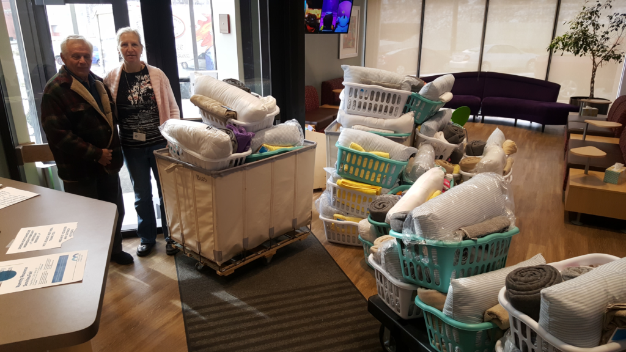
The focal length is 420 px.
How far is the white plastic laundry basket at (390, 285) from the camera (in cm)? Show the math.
Opposite edges: (370, 254), (422, 316)
Real size ≈ 37.0 cm
Size in pixels = √((422 - 370)² + (316 - 254)²) = 81 px
Depth = focal length · real size / size in pixels = 420 · 37.0 / 81 = 191.9 cm
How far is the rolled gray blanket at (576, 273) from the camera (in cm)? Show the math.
Opposite edges: (562, 278), (593, 267)
Real size ≈ 12.2 cm
Size in pixels = √((593 - 562)² + (278 - 267)²) = 33 px
Depth = focal length · real size / size in pixels = 420 · 12.2 / 33 = 155.3 cm
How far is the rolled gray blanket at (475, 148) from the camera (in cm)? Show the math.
Opposite edges: (465, 147), (484, 147)
Real size ≈ 15.2 cm
Size in pixels = 484 - 465 = 19 px
Depth = focal length · real size / size in pixels = 420 · 15.2 / 19 = 336.0 cm
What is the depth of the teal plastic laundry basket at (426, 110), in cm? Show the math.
Opposite edges: (407, 100), (437, 111)
Real size ≈ 24.7 cm
Size in pixels = √((437 - 407)² + (111 - 100)²) = 32 px
Depth = focal length · real size / size in pixels = 420 · 24.7 / 32 = 324.2 cm
